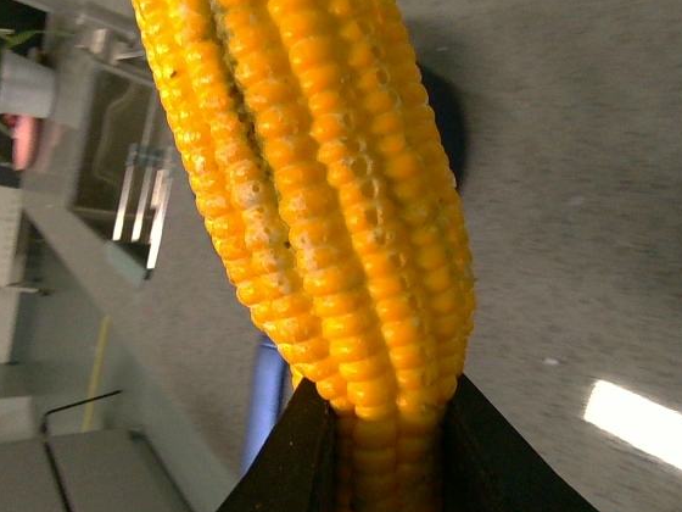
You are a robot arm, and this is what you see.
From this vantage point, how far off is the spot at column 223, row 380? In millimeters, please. 516 millimeters.
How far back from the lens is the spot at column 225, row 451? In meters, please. 0.501 meters.
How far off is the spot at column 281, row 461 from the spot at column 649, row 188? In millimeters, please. 245 millimeters.
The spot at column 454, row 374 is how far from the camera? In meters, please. 0.082 meters.
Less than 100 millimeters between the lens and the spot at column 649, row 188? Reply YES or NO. NO.
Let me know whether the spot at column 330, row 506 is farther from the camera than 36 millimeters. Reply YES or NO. YES.
